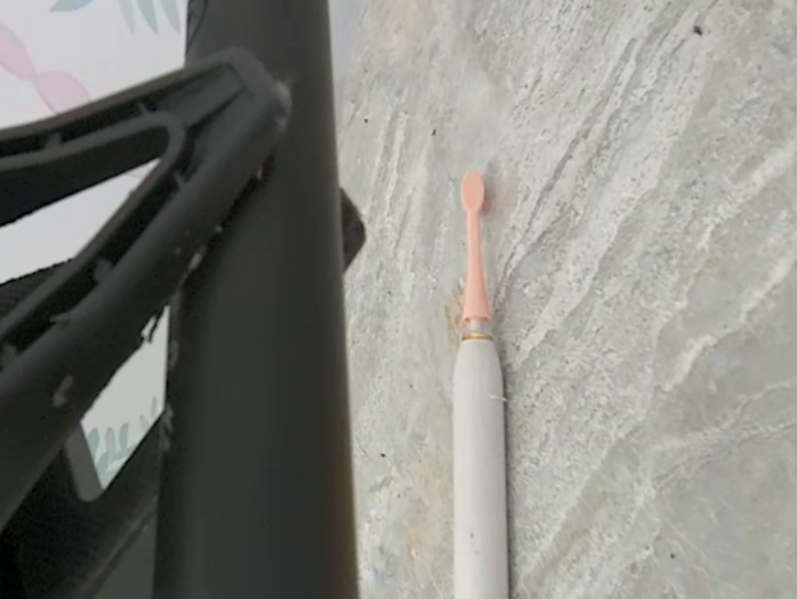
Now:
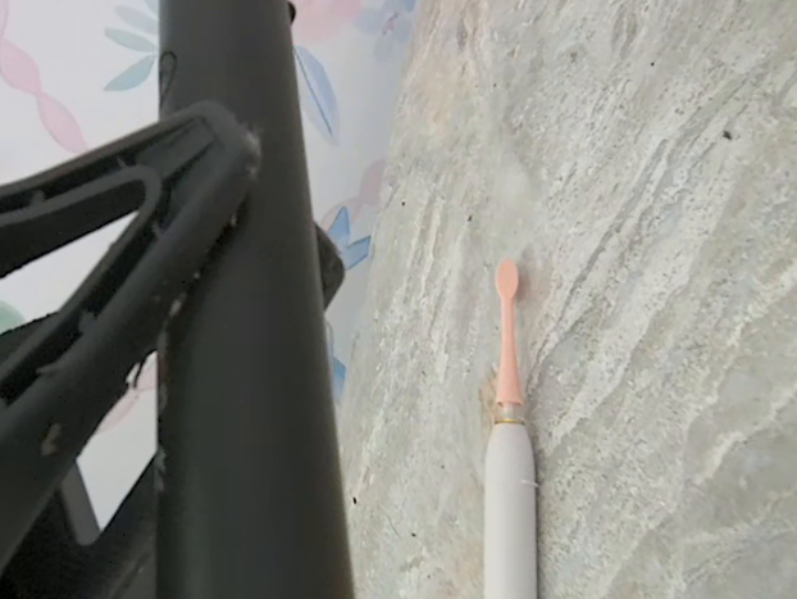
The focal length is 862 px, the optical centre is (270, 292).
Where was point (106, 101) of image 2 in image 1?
[54, 23]
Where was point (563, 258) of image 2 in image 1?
[529, 168]
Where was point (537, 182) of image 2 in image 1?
[502, 91]
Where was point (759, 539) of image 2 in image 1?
[729, 443]
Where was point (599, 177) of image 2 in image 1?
[565, 82]
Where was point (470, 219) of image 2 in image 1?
[435, 134]
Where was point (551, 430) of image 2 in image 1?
[519, 344]
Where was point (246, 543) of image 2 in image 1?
moved
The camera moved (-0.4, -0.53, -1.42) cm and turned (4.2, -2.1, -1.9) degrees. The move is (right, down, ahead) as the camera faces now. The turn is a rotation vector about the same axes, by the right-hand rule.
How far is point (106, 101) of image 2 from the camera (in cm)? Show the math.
In image 1: (54, 23)
Lens distortion: small, but non-square pixels can throw off triangulation
Depth by eye ≈ 67.1 cm
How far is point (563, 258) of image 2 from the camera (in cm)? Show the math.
In image 1: (529, 168)
Lens distortion: small, but non-square pixels can throw off triangulation
Depth by eye ≈ 43.5 cm
